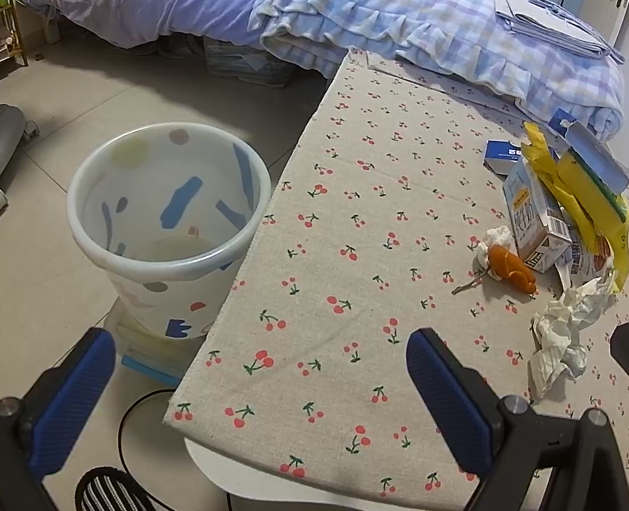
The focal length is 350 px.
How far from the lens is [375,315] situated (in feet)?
0.771

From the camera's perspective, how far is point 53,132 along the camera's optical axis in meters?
0.723

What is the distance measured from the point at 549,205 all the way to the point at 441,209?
111mm

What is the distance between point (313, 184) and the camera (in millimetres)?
299

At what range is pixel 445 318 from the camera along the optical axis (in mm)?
244

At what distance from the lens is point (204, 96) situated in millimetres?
902

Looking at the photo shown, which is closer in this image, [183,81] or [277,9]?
[277,9]

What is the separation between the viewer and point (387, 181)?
0.321 metres

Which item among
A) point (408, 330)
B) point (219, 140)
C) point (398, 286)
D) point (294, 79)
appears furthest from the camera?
point (294, 79)

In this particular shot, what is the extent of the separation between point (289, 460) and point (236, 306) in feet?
0.338

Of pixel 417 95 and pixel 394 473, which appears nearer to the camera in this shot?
pixel 394 473

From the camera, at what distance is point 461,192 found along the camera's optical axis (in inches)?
13.18

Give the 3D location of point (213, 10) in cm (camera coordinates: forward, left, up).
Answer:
(63.8, 21.5, 56.9)

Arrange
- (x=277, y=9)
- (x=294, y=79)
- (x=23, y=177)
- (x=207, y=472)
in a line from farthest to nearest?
(x=294, y=79) → (x=23, y=177) → (x=277, y=9) → (x=207, y=472)

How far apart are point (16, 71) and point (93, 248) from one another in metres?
1.525

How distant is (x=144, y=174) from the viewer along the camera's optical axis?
0.348 metres

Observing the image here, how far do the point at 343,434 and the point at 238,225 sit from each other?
0.912 feet

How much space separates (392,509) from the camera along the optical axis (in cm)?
16.1

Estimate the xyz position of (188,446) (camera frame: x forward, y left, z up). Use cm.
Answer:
(16.3, 6.5, -10.7)

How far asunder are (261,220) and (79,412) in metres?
0.217

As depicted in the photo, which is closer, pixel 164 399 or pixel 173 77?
pixel 164 399

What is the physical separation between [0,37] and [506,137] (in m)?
1.795

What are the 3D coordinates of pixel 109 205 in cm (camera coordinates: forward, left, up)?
(32.5, 21.9, 5.3)
